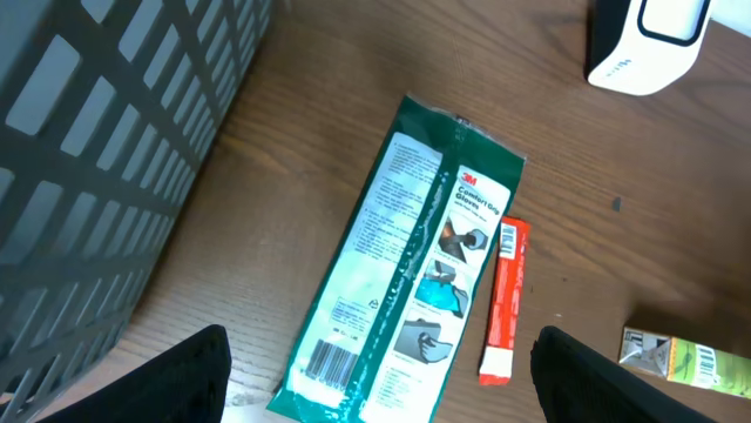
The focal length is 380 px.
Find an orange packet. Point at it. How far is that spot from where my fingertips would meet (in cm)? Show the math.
Where the fingertips would meet: at (374, 347), depth ~ 9.5 cm
Orange packet: at (514, 228), depth ~ 37.3 cm
Forward = object depth - fingertip depth = 37.3 - 9.5 = 27.8 cm
Right of the fingertips ~ 13.4 cm
Down from the fingertips ~ -1.8 cm
Distance = sqrt(forward**2 + right**2 + down**2) = sqrt(27.8**2 + 13.4**2 + (-1.8)**2) = 30.9 cm
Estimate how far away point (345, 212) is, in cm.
34.6
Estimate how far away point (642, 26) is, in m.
0.362
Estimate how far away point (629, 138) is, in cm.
42.2
